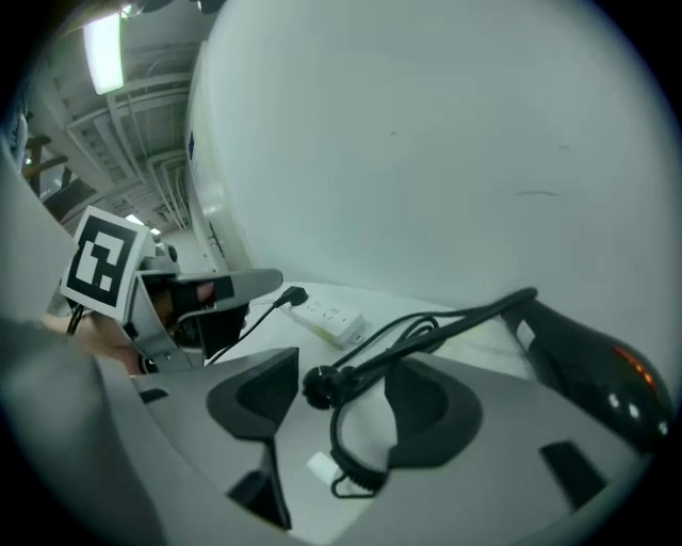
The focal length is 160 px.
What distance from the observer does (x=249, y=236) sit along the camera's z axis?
564mm

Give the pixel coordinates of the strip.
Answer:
(327, 317)

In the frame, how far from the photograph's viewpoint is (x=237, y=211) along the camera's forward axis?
541mm

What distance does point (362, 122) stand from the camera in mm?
154

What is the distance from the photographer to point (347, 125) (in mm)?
166

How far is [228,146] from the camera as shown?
1.247 feet

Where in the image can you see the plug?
(317, 385)

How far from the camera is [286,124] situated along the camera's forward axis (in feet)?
0.715
